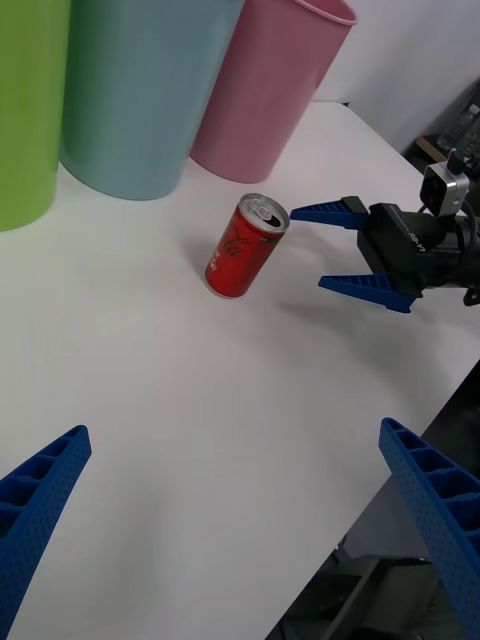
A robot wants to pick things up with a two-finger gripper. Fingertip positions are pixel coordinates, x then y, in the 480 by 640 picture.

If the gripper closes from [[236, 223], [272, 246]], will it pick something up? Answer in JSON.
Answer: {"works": false, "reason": "too_narrow"}

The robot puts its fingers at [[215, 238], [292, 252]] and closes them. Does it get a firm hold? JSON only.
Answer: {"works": true}

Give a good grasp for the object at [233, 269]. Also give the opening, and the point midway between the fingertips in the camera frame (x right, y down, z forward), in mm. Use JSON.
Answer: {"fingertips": [[219, 217], [286, 252]], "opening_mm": 74, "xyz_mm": [15, -86, 386]}

